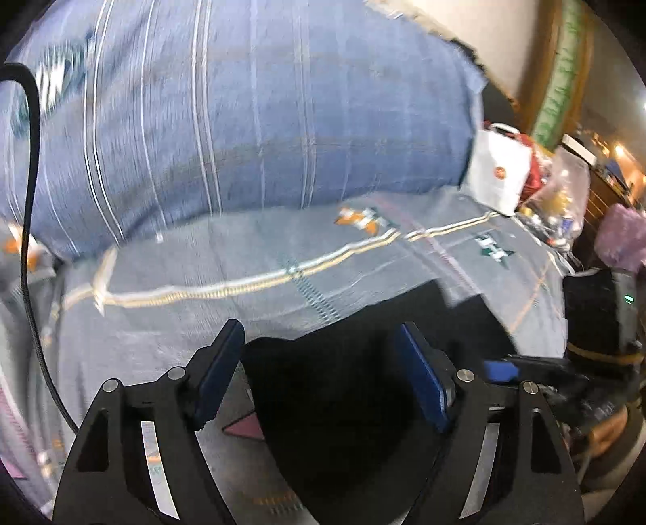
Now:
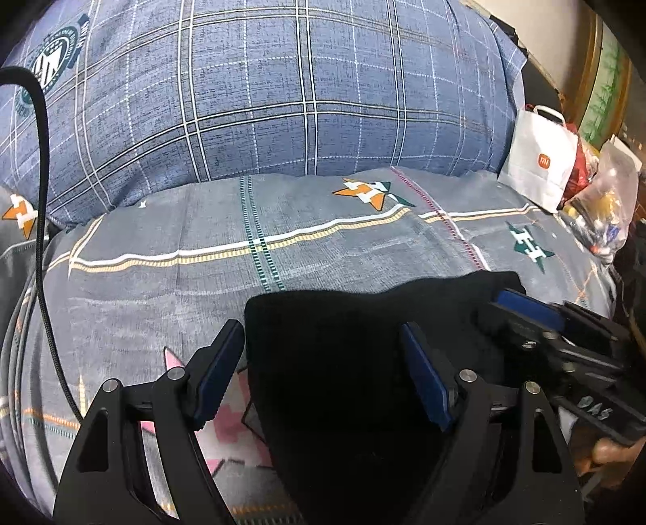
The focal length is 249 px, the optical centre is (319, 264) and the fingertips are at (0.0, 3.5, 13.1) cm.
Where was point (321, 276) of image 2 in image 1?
[352, 293]
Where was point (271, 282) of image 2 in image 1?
[318, 302]
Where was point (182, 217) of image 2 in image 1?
[211, 250]
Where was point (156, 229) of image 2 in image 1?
[187, 262]
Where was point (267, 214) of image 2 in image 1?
[291, 245]
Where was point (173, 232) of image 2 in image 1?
[208, 264]
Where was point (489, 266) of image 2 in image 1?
[464, 271]
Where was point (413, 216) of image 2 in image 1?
[402, 237]
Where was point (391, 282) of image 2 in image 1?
[400, 291]
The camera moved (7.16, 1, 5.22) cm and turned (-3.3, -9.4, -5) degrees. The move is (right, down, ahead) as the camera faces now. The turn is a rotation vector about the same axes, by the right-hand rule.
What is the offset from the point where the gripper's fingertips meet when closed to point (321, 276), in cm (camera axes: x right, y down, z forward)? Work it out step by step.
In image 1: (352, 293)
Lens distortion: small
Without the rotation = (352, 293) rotated by (3.3, 9.4, 5) degrees = (392, 284)
Parallax in x = 392 - 321 = 71 px
Pixels from centre = 392 - 319 = 73 px
Depth = (focal length × move right - pixels from centre × move ahead) / parallax = (249 × 7.16 - 73 × 5.22) / 71 = (1782.84 - 381.06) / 71 = 1401.78 / 71 = 19.7 cm
Right of the camera = (x - centre x) × depth / focal length = (321 - 319) × 19.7 / 249 = 0.2 cm
Down from the camera = (y - centre y) × depth / focal length = (276 - 264) × 19.7 / 249 = 0.9 cm
From the fingertips = (right, down, depth) - fingertips = (0.2, 0.9, 19.7) - (0.0, 3.5, 13.1) = (0.2, -2.6, 6.6) cm
Would closing now pinch that exact spot? no
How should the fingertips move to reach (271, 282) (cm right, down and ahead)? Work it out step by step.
In image 1: (318, 302)
Lens distortion: small
Without the rotation = (318, 302) rotated by (3.3, 9.4, 5) degrees = (356, 289)
Parallax in x = 356 - 271 = 85 px
Pixels from centre = 356 - 319 = 37 px
Depth = (focal length × move right - pixels from centre × move ahead) / parallax = (249 × 7.16 - 37 × 5.22) / 85 = (1782.84 - 193.14) / 85 = 1589.7 / 85 = 18.7 cm
Right of the camera = (x - centre x) × depth / focal length = (271 - 319) × 18.7 / 249 = -3.6 cm
Down from the camera = (y - centre y) × depth / focal length = (282 - 264) × 18.7 / 249 = 1.4 cm
From the fingertips = (right, down, depth) - fingertips = (-3.6, 1.4, 18.7) - (0.0, 3.5, 13.1) = (-3.6, -2.1, 5.6) cm
Would closing now pinch that exact spot? no
